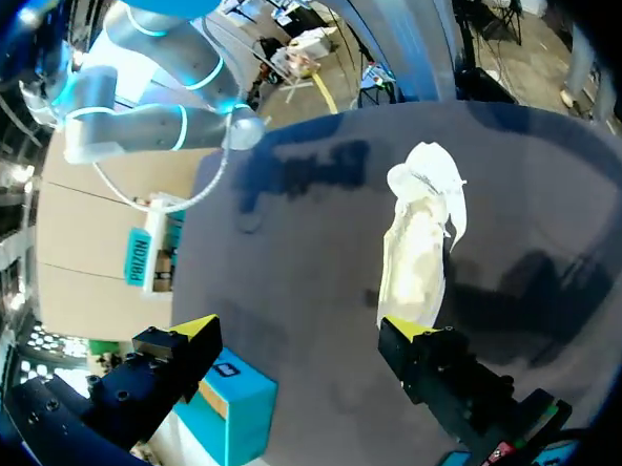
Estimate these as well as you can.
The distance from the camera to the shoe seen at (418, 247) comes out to two hundred thirty-eight millimetres.
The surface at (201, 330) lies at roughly eighty-four millimetres from the camera.
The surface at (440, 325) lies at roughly two hundred seventy-five millimetres from the camera.
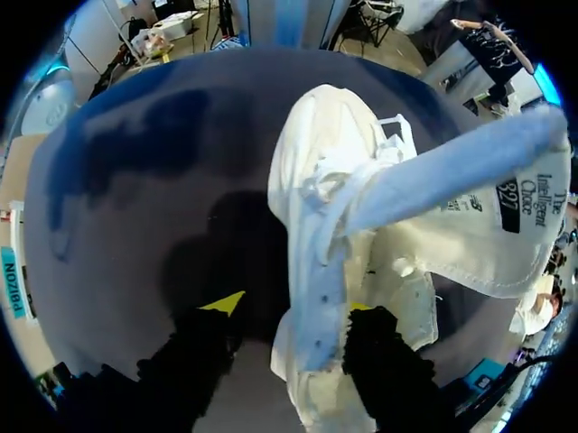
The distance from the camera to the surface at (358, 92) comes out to one hundred eighty-seven millimetres.
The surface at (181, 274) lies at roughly one hundred sixty millimetres from the camera.
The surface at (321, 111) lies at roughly one hundred ten millimetres from the camera.
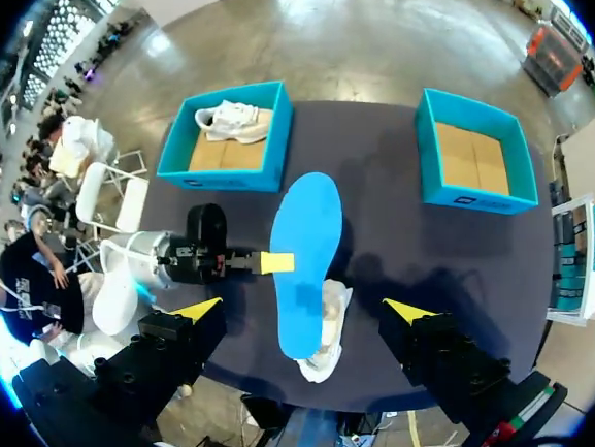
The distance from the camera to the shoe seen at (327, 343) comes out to four hundred forty-four millimetres.
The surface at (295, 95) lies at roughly one thousand six hundred one millimetres from the camera.
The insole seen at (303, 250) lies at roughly two hundred seventy-three millimetres from the camera.
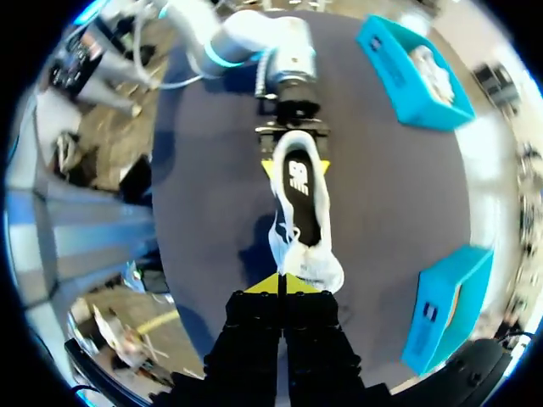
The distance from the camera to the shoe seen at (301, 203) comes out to three hundred one millimetres.
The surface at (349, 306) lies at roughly three hundred fifty-four millimetres from the camera.
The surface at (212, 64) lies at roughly two hundred forty-six millimetres from the camera.
